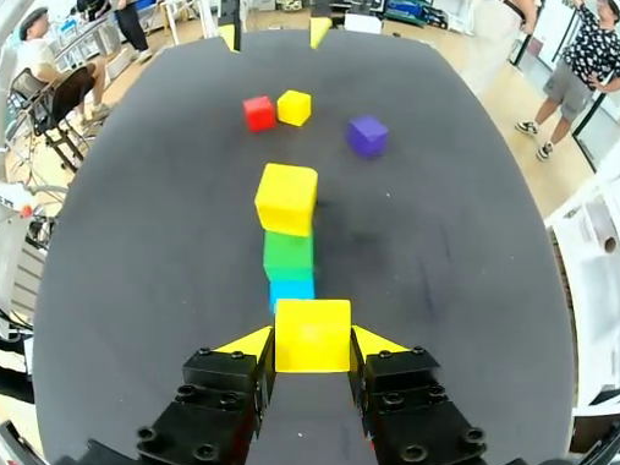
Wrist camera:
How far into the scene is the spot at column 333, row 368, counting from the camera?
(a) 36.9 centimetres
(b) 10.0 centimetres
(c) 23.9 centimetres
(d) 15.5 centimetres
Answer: b
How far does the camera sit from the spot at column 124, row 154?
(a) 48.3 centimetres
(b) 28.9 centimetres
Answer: b
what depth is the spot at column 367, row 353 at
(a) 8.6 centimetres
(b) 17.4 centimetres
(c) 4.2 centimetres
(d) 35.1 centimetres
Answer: a
